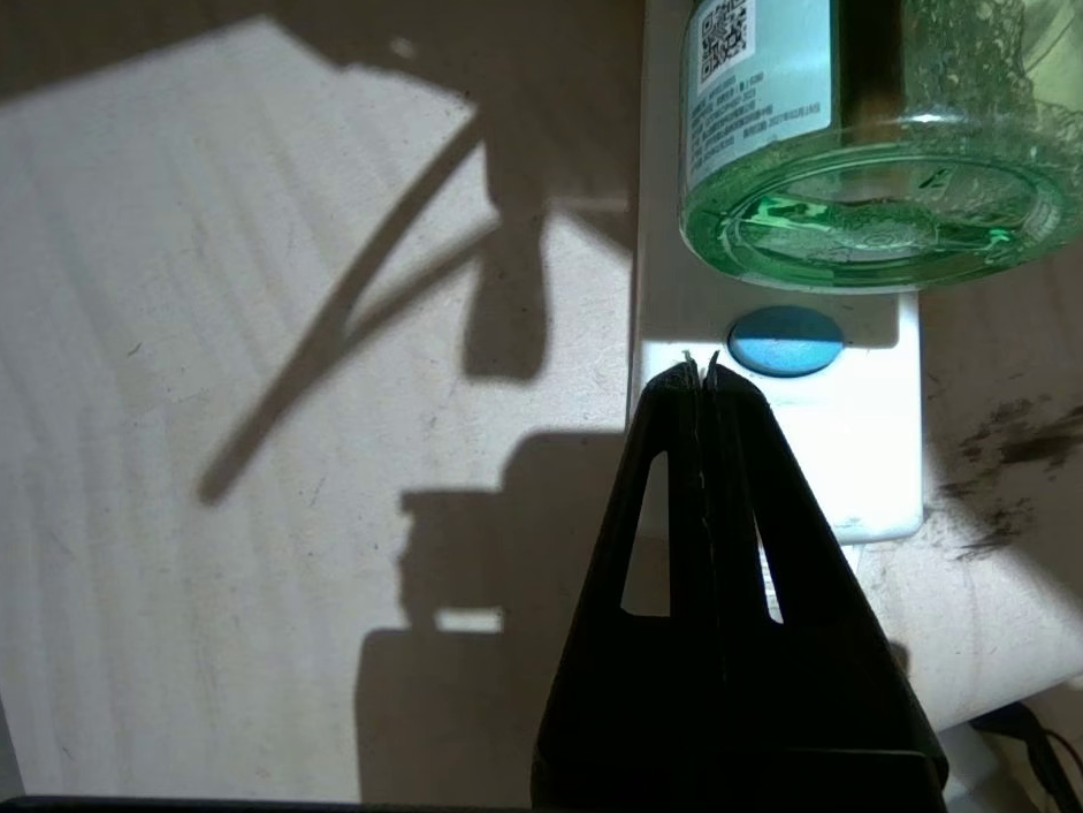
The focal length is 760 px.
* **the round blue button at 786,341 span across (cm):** 1.4
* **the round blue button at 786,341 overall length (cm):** 2.3
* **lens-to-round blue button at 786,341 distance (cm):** 14.4
